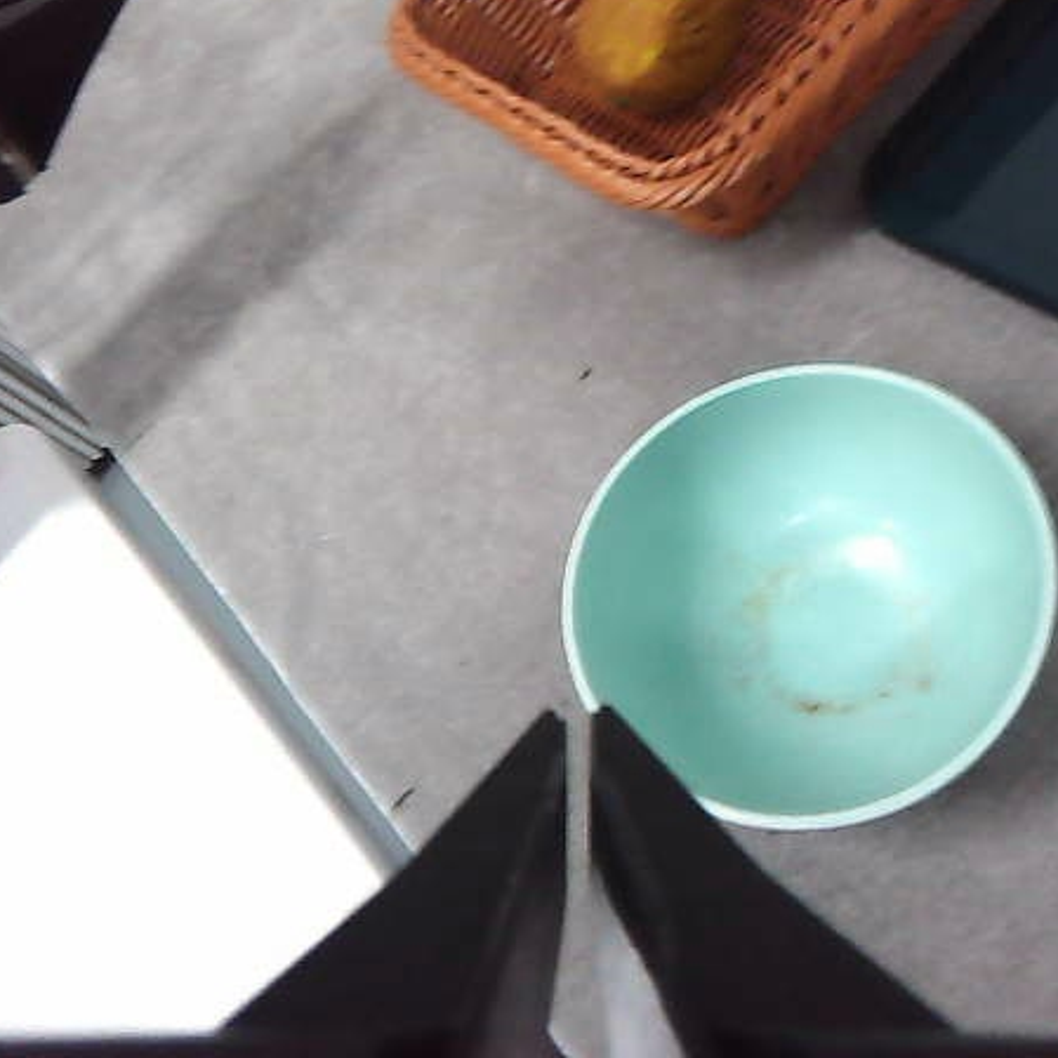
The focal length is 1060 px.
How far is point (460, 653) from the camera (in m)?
0.349
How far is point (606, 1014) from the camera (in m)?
0.283
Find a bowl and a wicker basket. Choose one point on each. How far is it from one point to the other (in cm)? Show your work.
Bowl: at (814, 564), depth ≈ 31.5 cm
Wicker basket: at (776, 102), depth ≈ 32.2 cm
Difference in the image plane ≈ 14.0 cm
Depth difference = 32.2 - 31.5 = 0.7 cm
Distance = √(difference in the image plane² + depth difference²) = √(14.0² + 0.7²) = 14.0 cm
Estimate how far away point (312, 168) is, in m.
0.496
